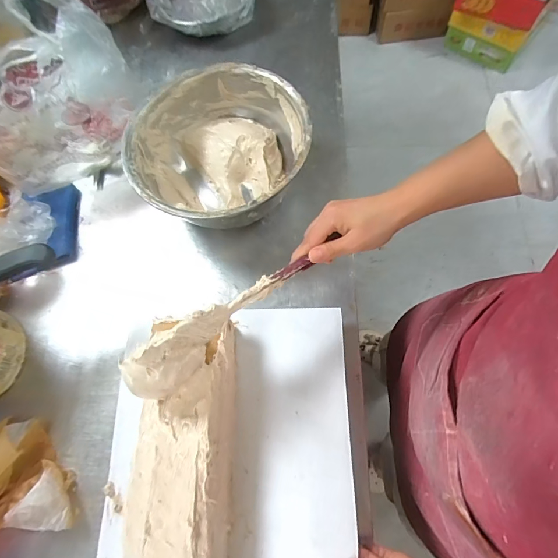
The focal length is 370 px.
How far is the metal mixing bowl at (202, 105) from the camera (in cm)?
56.6
